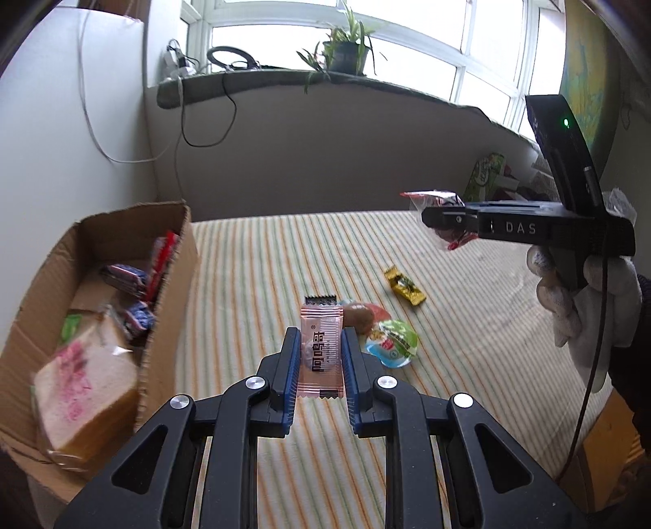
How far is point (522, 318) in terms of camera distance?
22.7 cm

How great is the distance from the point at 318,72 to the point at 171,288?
1.953 feet

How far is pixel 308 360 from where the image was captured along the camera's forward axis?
0.11 m

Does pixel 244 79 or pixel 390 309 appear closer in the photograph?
pixel 390 309

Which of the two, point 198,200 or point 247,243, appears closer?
point 247,243

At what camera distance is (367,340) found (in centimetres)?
18.7

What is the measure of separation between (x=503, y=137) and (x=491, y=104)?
112.6cm

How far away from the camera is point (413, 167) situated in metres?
0.73

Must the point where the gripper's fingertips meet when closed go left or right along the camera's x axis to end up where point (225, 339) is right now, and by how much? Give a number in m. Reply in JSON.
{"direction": "left", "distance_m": 0.076}

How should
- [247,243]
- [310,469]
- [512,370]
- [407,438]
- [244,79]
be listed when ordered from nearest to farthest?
1. [407,438]
2. [310,469]
3. [512,370]
4. [247,243]
5. [244,79]

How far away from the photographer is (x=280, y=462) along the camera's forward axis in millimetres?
122

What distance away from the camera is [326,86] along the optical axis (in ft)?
1.67

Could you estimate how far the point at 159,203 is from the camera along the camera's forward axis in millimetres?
205

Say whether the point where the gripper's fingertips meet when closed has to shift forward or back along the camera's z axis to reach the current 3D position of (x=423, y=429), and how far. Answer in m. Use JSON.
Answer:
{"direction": "back", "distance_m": 0.076}

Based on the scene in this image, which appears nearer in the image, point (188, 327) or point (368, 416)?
point (368, 416)

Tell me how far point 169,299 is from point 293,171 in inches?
23.12

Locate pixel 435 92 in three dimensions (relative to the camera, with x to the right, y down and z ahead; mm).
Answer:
(764, -1175, 1218)

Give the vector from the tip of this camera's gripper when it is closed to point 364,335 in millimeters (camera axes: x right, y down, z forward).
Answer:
(37, 19, 72)

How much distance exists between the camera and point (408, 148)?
26.81 inches

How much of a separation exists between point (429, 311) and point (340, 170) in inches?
22.29

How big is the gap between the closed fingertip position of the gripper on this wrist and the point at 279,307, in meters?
0.09

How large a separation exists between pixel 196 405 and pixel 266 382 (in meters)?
0.03

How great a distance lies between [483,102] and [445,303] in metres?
1.99

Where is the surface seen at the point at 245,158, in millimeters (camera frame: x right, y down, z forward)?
(-199, -296, 592)

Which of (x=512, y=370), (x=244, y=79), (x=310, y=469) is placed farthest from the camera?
(x=244, y=79)

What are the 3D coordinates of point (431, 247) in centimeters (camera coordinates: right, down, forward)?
(14.5, -3.0, 30.5)

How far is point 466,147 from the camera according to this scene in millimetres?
718
